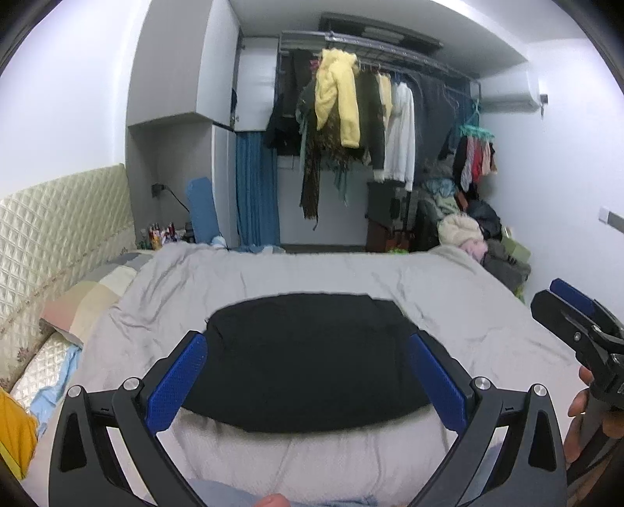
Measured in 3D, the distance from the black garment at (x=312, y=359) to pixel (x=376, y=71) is 1719 millimeters.
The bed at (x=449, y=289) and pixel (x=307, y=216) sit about 1118 millimeters from each other.
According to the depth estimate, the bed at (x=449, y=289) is 884 millimeters from the camera.
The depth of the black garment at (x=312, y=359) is 393 millimeters.
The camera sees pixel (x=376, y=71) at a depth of 1195 millimeters.
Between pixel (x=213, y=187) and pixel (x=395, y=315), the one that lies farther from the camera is pixel (x=213, y=187).
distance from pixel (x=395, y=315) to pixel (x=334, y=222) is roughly 2123 millimeters
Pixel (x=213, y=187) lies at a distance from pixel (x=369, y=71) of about 1327 millimeters.
